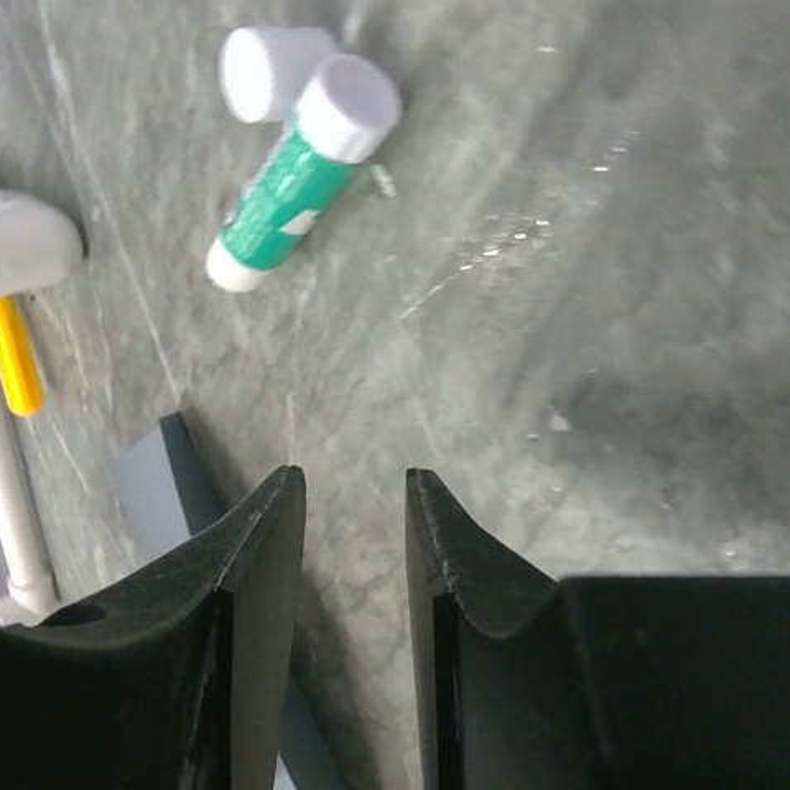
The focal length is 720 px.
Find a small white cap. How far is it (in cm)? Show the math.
Position in the image: (232, 275)
Opposite edges: (207, 255), (255, 287)
Span in pixels = sqrt((255 - 207)^2 + (287 - 255)^2) = 58 px
Actual span: about 1.5 cm
Depth = focal length * actual span / span in pixels = 720 * 1.5 / 58 = 18.6 cm
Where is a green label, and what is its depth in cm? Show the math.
Position in the image: (300, 180)
Opposite edges: (251, 182), (311, 223)
Span in pixels = sqrt((311 - 251)^2 + (223 - 182)^2) = 73 px
Actual span: about 1.7 cm
Depth = focal length * actual span / span in pixels = 720 * 1.7 / 73 = 16.8 cm
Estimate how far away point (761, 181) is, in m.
0.11
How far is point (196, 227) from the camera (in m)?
0.24
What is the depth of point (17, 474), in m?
0.54
